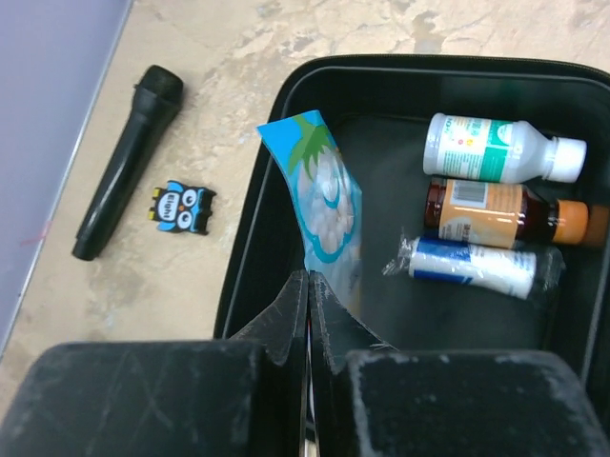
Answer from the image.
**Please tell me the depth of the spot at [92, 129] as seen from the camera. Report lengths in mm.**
483

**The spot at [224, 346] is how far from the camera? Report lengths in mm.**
35

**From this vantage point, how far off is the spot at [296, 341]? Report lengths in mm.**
81

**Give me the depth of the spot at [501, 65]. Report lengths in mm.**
226

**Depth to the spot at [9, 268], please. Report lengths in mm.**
514

